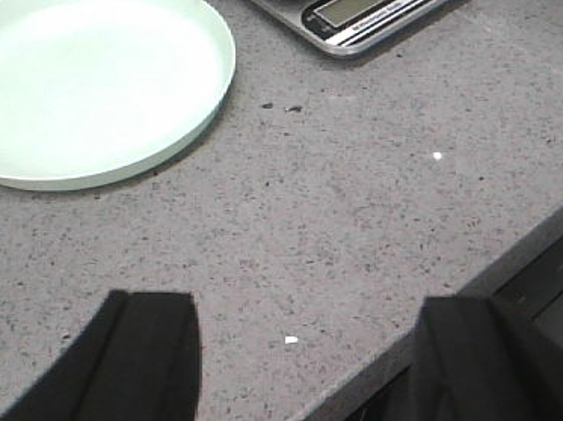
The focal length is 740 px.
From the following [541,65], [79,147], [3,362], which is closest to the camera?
[3,362]

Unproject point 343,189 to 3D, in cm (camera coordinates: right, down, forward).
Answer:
(3.3, -1.1, 39.3)

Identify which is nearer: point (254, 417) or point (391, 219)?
point (254, 417)

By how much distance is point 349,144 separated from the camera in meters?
0.41

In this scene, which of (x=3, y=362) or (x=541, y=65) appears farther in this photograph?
(x=541, y=65)

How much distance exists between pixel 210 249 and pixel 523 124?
0.19m

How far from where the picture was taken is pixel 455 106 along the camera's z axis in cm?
43.0

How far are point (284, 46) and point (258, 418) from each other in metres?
0.25

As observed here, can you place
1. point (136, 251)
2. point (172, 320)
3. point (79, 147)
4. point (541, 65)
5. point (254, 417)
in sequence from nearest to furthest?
point (172, 320), point (254, 417), point (136, 251), point (79, 147), point (541, 65)

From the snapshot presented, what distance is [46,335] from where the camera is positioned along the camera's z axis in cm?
34.6

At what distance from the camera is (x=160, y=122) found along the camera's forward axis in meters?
0.43

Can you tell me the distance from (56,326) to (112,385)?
0.27m

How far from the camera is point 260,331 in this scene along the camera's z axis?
0.34m

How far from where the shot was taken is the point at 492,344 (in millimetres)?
101

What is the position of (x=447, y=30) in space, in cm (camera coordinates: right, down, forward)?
(10.9, -11.8, 47.7)

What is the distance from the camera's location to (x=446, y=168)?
15.69 inches

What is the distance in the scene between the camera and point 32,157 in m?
0.41

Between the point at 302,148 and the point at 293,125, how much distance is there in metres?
0.02

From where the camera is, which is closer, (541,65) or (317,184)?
(317,184)

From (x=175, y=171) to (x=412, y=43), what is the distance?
7.02 inches

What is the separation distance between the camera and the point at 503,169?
0.40m

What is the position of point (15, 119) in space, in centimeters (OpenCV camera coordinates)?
(-15.3, -5.3, 43.4)

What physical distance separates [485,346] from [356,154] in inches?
12.27
